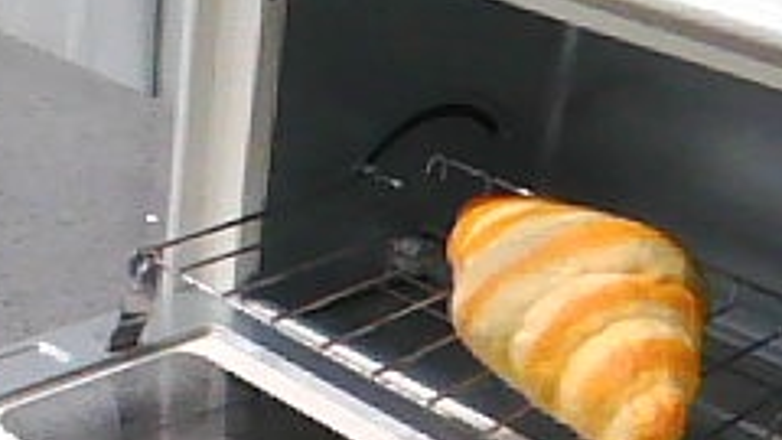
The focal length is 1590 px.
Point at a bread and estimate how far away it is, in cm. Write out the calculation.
Pixel: (575, 301)
Endpoints: (528, 397), (632, 223)
Size in the image = sqrt((632 - 528)**2 + (397 - 223)**2) = 203 px
True size ~ 6.6 cm
Distance from the camera = focal length * true size / size in the image = 1590 * 6.6 / 203 = 51.7 cm
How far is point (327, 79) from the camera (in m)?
0.61
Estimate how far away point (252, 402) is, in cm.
61.8
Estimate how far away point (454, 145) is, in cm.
68.3
